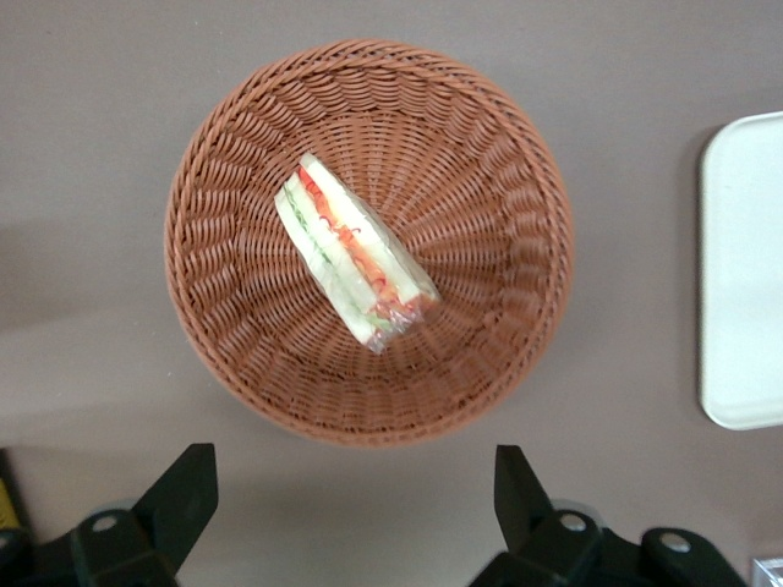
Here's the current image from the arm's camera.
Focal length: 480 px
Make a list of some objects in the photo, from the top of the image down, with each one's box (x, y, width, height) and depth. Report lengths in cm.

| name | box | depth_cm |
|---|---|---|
| brown wicker basket | [165, 40, 408, 406] | 36.4 |
| white tray | [700, 113, 83, 316] | 38.2 |
| wrapped sandwich | [275, 154, 164, 198] | 27.8 |

